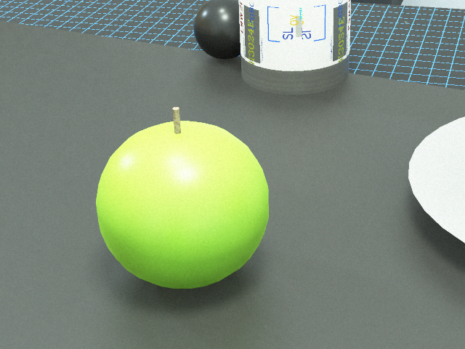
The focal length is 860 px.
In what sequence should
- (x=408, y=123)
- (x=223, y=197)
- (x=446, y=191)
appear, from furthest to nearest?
(x=408, y=123) → (x=446, y=191) → (x=223, y=197)

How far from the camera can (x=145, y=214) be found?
0.31m

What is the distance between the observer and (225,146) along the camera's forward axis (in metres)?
0.33

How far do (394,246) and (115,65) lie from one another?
0.26m

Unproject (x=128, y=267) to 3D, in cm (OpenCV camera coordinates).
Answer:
(-4.0, 3.6, 33.3)

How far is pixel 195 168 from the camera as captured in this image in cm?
31.5

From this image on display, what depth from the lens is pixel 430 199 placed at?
372 millimetres

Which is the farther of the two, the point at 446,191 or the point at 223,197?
the point at 446,191

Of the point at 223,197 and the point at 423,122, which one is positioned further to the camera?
the point at 423,122

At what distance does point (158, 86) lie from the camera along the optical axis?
530 mm

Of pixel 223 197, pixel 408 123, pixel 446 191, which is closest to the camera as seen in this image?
pixel 223 197

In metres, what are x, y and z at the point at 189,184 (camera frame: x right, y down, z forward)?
(-0.015, 0.004, 0.313)

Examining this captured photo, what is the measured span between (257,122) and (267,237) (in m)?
0.12

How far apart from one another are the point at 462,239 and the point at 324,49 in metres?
0.19

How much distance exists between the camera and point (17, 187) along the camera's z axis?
42.7cm

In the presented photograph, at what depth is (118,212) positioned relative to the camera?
0.32 m

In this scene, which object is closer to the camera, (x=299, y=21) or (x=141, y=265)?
(x=141, y=265)

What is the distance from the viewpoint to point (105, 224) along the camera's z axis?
1.073 feet

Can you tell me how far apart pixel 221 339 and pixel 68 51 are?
1.058ft

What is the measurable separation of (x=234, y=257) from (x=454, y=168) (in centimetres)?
13.3

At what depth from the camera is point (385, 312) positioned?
331 mm

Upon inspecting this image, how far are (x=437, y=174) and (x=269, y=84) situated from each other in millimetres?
148

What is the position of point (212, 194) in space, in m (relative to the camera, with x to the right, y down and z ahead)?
(-0.007, 0.007, 0.314)
